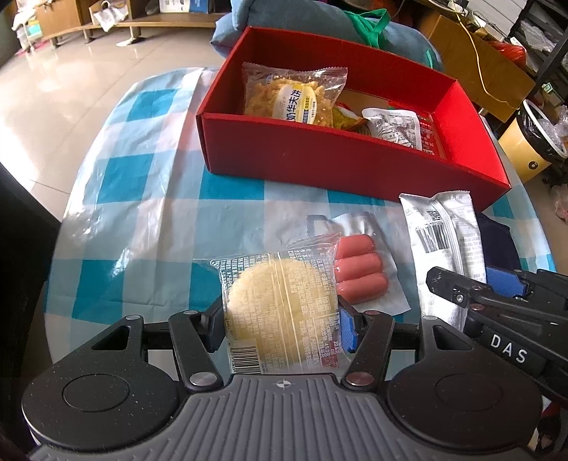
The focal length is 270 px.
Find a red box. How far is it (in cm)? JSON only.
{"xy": [320, 160], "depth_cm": 19.8}
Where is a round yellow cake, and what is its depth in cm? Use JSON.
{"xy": [280, 312], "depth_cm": 12.3}
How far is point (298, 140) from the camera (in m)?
0.181
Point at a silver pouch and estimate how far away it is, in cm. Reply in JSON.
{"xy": [394, 126], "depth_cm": 24.5}
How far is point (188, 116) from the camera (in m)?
0.250
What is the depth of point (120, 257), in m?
0.190
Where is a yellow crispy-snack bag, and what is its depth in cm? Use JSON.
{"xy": [295, 94], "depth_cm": 20.6}
